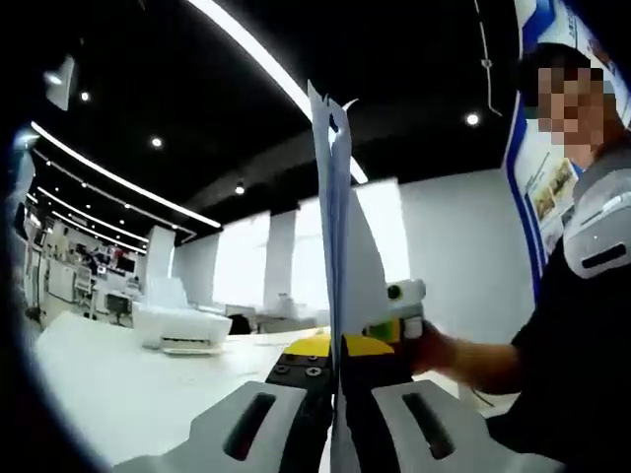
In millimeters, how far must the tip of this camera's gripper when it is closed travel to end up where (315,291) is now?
3014

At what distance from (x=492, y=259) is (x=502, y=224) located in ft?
1.69

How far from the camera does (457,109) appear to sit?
1.89m

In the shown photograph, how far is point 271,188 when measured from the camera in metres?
3.56

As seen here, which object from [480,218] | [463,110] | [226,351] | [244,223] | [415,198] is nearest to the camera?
[226,351]

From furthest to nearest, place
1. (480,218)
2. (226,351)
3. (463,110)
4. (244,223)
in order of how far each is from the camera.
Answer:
(244,223) > (480,218) > (463,110) > (226,351)

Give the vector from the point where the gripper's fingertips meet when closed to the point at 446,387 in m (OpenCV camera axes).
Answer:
(0.275, 0.317, 0.226)

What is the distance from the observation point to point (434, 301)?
2.25 metres

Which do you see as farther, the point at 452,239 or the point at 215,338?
the point at 452,239

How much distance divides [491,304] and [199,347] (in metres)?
2.78

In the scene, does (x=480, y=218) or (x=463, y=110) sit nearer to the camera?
(x=463, y=110)

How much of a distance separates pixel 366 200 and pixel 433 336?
9.847 ft

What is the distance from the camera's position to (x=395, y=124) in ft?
7.49

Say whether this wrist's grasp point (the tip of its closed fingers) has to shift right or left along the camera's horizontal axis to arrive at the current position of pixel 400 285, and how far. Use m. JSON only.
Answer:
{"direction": "right", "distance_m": 0.105}

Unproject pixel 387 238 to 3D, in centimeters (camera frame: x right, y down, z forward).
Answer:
(74.1, 2.9, 279.7)

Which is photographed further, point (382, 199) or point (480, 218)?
point (382, 199)

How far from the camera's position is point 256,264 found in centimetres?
377.3

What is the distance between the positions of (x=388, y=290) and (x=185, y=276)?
6.79m

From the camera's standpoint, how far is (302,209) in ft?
12.09

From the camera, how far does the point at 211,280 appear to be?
4363mm

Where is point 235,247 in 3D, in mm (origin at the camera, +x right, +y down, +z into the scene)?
(-2207, 245, 4269)

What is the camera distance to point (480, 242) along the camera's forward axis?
2180 millimetres

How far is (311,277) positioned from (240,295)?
5.645ft

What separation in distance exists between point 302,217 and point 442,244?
233.4 cm

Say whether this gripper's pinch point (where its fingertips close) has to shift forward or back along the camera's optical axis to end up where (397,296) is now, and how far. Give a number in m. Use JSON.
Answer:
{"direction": "forward", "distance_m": 0.170}

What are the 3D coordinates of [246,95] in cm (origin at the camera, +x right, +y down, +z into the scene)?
(-99.6, -162.1, 181.5)

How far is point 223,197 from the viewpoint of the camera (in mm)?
3687
